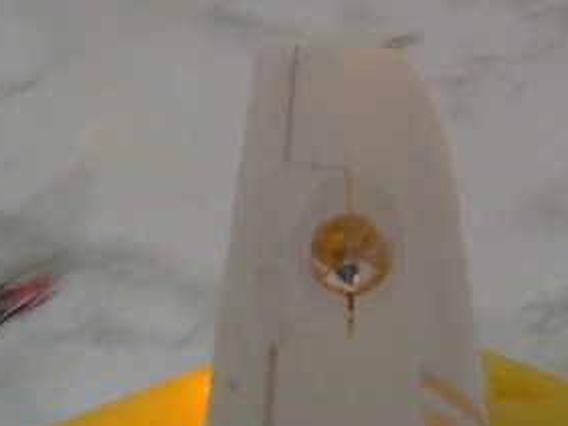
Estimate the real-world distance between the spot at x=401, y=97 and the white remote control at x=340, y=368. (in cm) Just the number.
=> 2.5
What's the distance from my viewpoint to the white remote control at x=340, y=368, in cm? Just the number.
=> 4.7
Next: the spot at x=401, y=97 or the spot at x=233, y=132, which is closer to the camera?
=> spot at x=401, y=97
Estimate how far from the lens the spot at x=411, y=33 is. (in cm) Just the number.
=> 25.4
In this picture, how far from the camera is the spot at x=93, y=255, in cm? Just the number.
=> 23.6
